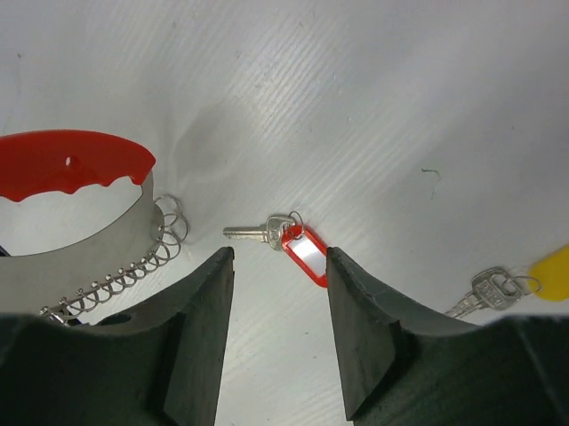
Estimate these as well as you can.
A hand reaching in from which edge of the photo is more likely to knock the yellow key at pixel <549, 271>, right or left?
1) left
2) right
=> 2
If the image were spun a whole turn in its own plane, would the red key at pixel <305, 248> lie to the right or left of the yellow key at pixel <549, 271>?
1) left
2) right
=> 1
